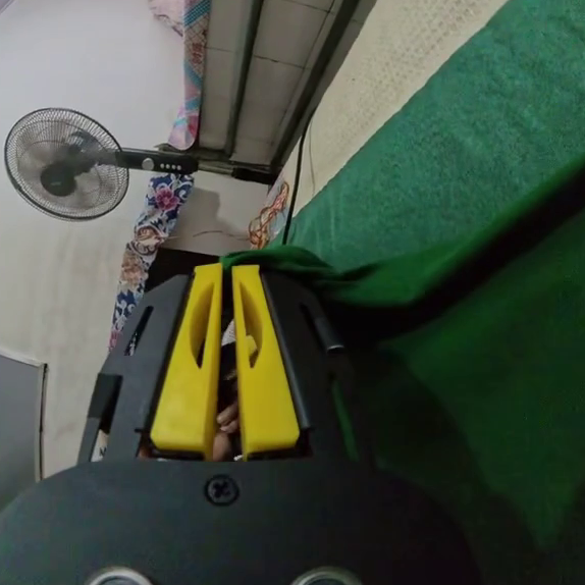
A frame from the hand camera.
Let me check the distance from the surface at (71, 262) to the surface at (164, 181). A rough figure will do.
Around 0.8 m, point to point.

Let me check the distance from the surface at (67, 233) to the surface at (90, 268). A rough figure will do.
Around 0.3 m, point to point.

Let me check the distance from the surface at (163, 96) to the surface at (124, 218). A rough figure will do.
Around 1.0 m, point to point.

Tell me the distance from the camera to the surface at (163, 96). A rough figure will do.
Estimated at 1.6 m.

